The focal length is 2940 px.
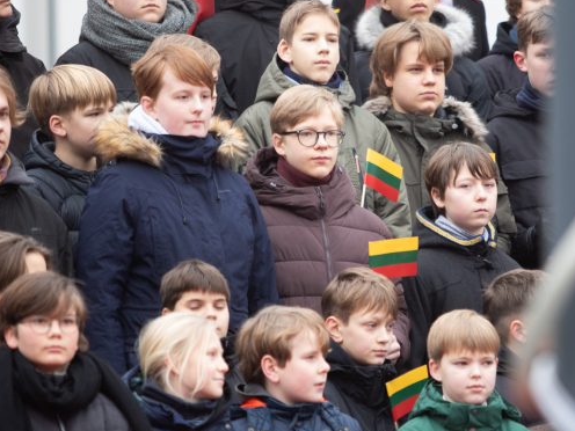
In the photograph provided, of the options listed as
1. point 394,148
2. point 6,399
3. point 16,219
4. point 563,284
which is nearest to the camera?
point 563,284

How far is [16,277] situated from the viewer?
9914 millimetres

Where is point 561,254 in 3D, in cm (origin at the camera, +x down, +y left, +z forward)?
(6, -40, 431)

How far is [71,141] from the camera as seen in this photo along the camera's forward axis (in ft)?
39.8

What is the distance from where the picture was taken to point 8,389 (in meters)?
9.33

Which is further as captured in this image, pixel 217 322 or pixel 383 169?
pixel 383 169

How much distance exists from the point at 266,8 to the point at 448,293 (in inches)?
102

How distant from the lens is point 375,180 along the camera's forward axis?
12.8m

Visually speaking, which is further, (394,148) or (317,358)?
(394,148)

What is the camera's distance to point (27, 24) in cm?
2813

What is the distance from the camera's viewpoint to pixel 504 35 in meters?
16.2

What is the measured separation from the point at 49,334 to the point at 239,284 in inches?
84.1

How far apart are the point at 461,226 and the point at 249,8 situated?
227 cm

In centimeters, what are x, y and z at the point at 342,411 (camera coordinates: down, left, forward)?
(75, -21, 1121)

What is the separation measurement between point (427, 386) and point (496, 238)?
2247 millimetres

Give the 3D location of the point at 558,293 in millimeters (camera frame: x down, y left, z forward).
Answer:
(116, -400, 4338)

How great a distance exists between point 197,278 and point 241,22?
3972 millimetres

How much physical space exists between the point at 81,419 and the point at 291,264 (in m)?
2.75

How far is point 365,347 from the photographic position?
1141cm

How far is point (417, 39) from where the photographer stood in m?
13.8

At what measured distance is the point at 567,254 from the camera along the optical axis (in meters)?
4.30

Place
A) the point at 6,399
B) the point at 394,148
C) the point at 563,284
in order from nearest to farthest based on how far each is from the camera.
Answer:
the point at 563,284, the point at 6,399, the point at 394,148

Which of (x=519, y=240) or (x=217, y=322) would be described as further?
(x=519, y=240)
